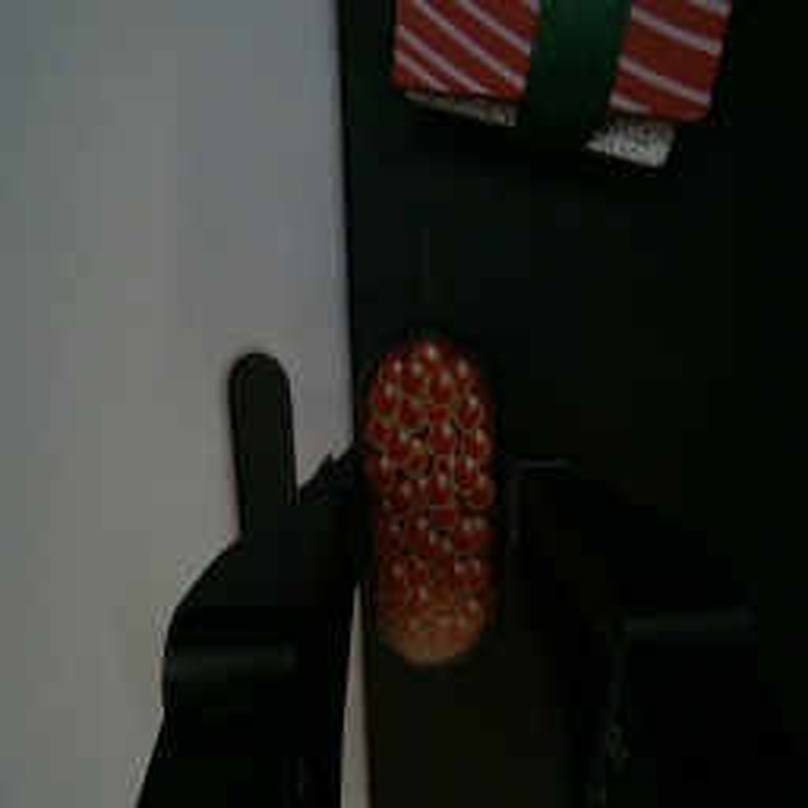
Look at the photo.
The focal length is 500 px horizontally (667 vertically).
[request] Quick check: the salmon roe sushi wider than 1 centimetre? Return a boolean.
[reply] true
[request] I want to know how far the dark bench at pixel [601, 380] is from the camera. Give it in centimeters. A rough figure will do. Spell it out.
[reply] seventeen centimetres
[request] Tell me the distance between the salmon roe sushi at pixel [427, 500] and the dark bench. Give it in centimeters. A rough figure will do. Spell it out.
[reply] eight centimetres
